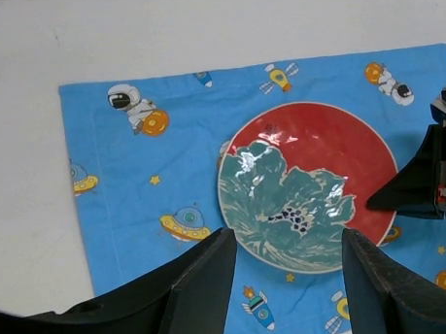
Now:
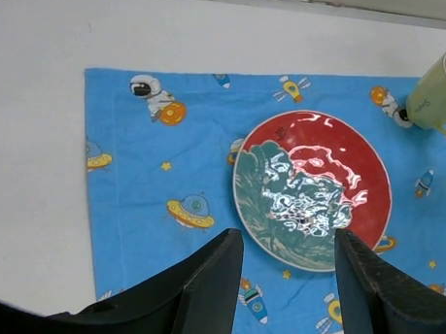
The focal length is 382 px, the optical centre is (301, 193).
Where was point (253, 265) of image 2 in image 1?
[255, 273]
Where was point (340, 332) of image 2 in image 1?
[349, 332]
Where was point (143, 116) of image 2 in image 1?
[125, 130]
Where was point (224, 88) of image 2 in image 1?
[207, 88]
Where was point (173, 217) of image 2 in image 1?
[168, 232]
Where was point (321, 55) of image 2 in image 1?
[308, 36]
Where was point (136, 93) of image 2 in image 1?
[115, 106]
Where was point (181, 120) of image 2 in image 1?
[164, 129]
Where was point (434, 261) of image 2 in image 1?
[444, 246]
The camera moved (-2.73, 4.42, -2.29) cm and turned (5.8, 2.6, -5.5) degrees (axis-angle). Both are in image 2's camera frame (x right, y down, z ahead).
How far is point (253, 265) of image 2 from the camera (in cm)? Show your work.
Same point in image 1: (255, 273)
Lens distortion: small
With the camera's turn undone = (255, 273) rotated by (-5.8, -2.6, 5.5) degrees = (226, 309)
Shift in y = 309 - 265 = 44 px
Pixels from centre = 309 - 193 = 116 px
Depth = (focal length * move down - pixels from centre * move ahead) / shift = (382 * 4.42 - 116 * (-2.29)) / 44 = (1688.44 - (-265.64)) / 44 = 1954.08 / 44 = 44.4 cm
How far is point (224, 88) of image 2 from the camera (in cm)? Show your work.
Same point in image 1: (207, 88)
Lens distortion: small
With the camera's turn undone = (207, 88) rotated by (-5.8, -2.6, 5.5) degrees = (199, 118)
Shift in y = 118 - 88 = 30 px
Pixels from centre = 118 - 193 = -75 px
Depth = (focal length * move down - pixels from centre * move ahead) / shift = (382 * 4.42 - (-75) * (-2.29)) / 30 = (1688.44 - 171.75) / 30 = 1516.69 / 30 = 50.6 cm
